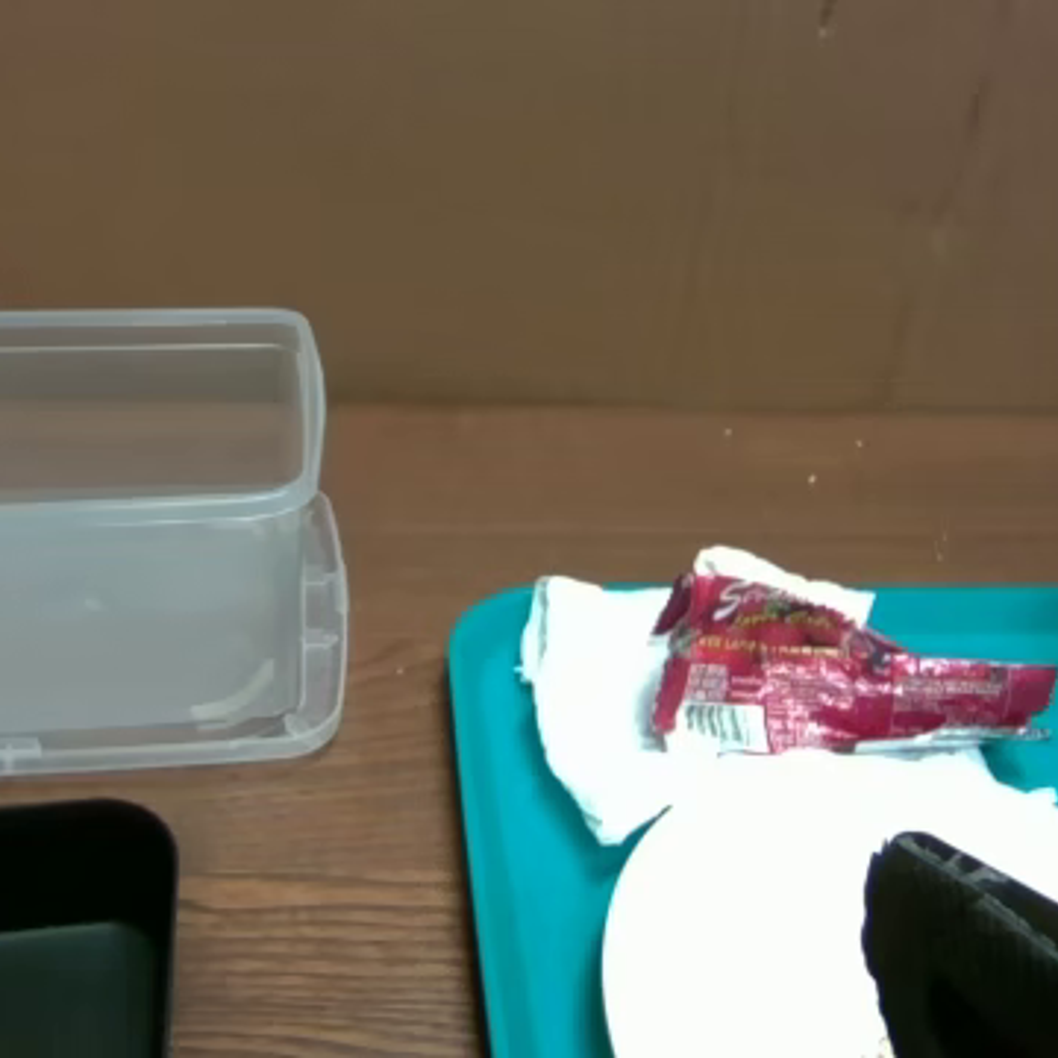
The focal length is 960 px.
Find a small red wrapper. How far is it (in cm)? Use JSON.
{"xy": [783, 677], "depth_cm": 33.9}
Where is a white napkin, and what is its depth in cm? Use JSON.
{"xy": [595, 656], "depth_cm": 36.2}
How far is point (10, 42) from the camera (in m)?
0.500
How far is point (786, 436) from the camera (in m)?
0.590
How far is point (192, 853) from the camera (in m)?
0.302
